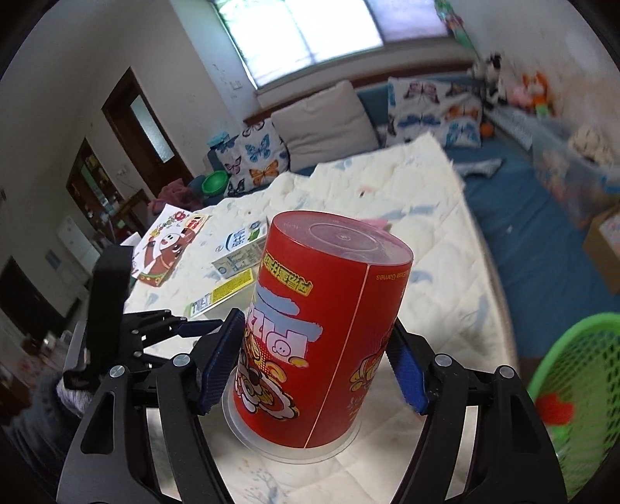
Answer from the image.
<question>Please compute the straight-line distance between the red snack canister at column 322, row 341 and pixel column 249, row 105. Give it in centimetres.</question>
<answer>239.5</answer>
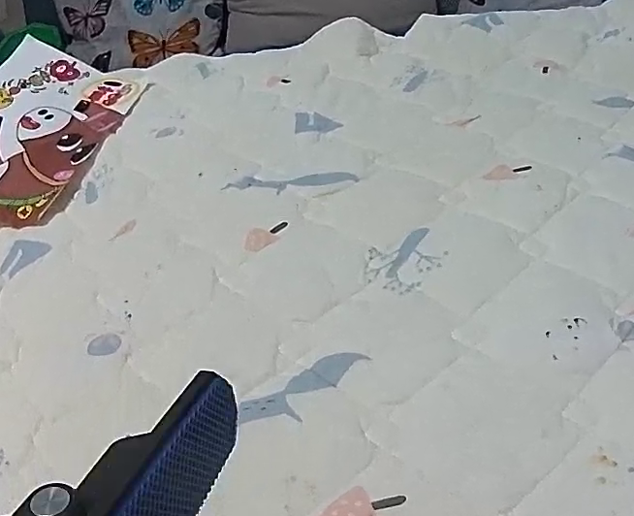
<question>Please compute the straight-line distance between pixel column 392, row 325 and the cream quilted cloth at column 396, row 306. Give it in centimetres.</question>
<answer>1.5</answer>
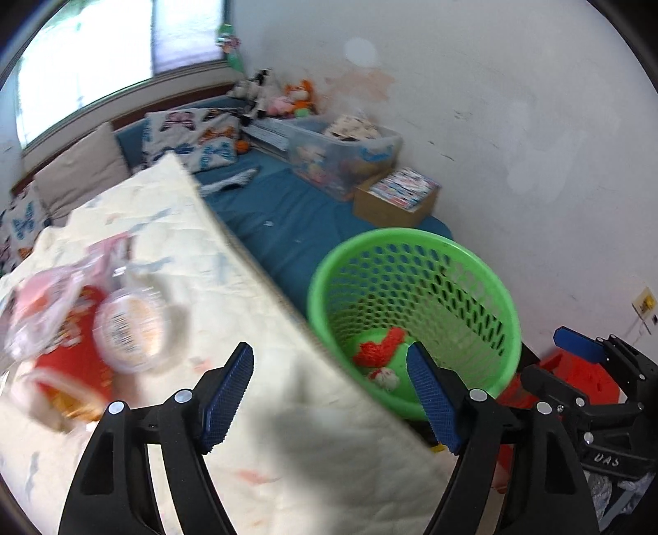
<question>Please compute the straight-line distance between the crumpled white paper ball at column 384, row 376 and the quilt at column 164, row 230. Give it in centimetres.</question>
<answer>41.1</answer>
